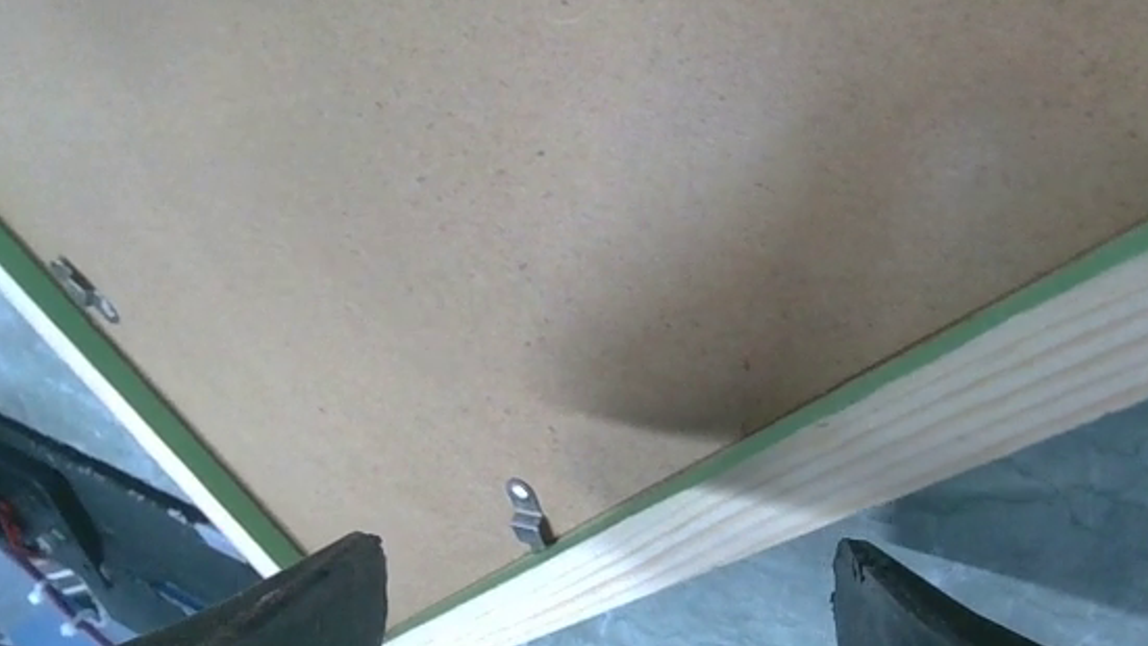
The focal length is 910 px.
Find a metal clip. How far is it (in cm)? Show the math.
Position in the image: (69, 276)
Edge pixels: (51, 261), (113, 322)
Size in the image = √((113 - 51)² + (322 - 261)²) = 87 px
Real size ≈ 2.4 cm
Distance from the camera = focal length × real size / size in the image = 910 × 2.4 / 87 = 25.1 cm
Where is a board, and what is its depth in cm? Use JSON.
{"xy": [849, 134], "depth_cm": 11.1}
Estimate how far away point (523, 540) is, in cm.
19.9
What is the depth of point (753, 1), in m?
0.11
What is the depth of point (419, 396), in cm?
19.3
